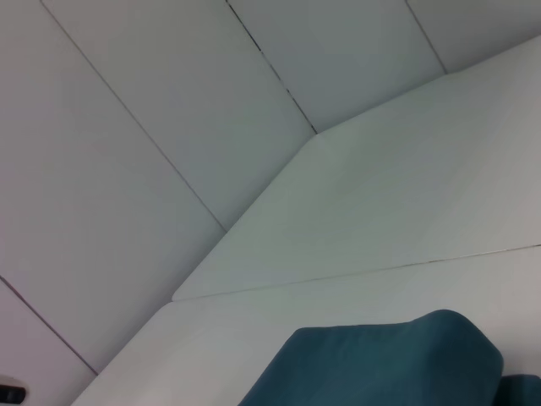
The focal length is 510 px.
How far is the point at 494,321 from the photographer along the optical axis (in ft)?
1.333

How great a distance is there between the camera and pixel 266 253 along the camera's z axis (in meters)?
0.846

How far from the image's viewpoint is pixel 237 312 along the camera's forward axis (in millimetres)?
731

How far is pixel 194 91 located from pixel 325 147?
31.1cm

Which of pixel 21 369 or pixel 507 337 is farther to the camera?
pixel 21 369

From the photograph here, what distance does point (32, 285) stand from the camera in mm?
875

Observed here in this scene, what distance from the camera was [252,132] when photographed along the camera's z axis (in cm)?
119.8

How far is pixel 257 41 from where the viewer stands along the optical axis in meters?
1.216

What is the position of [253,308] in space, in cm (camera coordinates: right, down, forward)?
(-3.0, 14.2, 70.8)

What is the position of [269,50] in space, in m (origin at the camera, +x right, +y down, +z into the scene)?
(-0.014, -0.366, 1.212)

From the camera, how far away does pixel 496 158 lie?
62.0 centimetres

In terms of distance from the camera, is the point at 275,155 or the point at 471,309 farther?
the point at 275,155

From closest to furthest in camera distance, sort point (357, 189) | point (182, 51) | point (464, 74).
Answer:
1. point (357, 189)
2. point (464, 74)
3. point (182, 51)

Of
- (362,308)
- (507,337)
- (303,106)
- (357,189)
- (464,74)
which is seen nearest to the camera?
(507,337)

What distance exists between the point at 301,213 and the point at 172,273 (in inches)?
12.45

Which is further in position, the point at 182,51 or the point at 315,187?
the point at 182,51

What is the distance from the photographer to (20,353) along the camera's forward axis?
852mm

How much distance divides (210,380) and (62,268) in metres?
0.426

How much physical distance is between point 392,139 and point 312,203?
182mm

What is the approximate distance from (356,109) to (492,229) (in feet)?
2.359

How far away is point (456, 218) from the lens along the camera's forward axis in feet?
1.856

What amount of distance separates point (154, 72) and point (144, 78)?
26 mm

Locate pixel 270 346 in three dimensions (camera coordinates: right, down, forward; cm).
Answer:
(-0.5, 16.2, 59.2)
